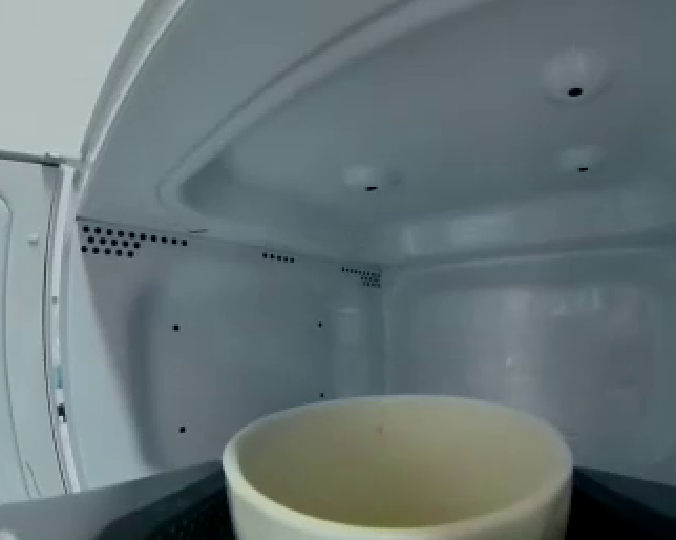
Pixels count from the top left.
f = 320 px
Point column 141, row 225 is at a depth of 17.6 cm.
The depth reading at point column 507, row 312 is 24.6 cm.
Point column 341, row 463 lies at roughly 9.0 cm from the camera.
